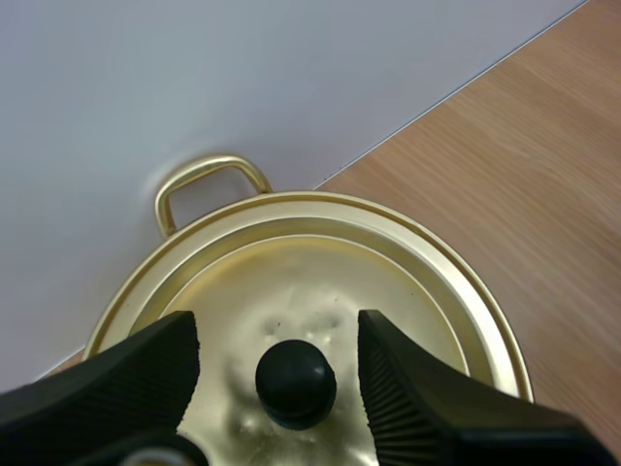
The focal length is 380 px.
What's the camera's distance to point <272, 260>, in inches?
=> Approx. 6.4 inches
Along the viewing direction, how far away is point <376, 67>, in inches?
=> Approx. 8.2 inches
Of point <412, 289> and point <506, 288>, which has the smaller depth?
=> Point <412, 289>
